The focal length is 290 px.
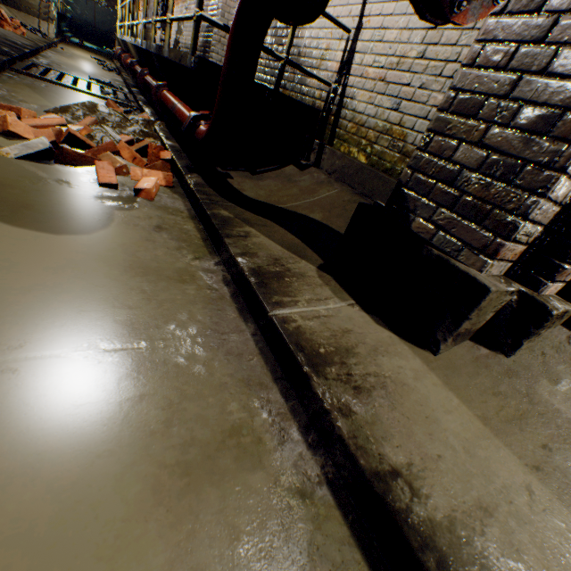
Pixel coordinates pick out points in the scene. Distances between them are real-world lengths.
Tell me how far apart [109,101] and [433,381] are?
201 inches

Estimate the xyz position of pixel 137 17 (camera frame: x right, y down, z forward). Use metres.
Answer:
(-2.94, -5.33, 5.68)

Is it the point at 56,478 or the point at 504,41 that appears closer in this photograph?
the point at 56,478

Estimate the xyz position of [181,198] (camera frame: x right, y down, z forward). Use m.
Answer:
(-0.85, -0.72, 2.35)

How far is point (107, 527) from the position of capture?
25.0 inches

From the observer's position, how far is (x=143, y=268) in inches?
56.3

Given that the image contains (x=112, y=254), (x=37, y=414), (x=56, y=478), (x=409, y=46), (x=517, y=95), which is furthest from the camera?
(x=409, y=46)

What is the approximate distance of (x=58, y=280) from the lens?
1.17m

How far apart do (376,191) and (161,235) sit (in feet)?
5.79

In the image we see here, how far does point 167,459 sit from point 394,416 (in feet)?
2.46

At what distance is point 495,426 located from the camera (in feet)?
3.54

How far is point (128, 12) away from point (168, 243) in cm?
932

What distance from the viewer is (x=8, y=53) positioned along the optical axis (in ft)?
14.2

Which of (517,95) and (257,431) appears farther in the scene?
(517,95)

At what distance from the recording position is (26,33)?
22.5 feet

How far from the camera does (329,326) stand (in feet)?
4.36

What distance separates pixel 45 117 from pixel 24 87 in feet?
4.84

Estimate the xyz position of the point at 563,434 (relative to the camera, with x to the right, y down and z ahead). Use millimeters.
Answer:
(1049, 564, 1078)

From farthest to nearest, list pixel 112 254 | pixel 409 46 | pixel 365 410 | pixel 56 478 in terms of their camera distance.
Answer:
pixel 409 46
pixel 112 254
pixel 365 410
pixel 56 478

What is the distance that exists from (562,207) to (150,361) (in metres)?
1.79

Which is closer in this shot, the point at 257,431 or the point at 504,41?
the point at 257,431

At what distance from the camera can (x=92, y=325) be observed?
1.05m

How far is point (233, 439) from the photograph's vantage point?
2.92ft
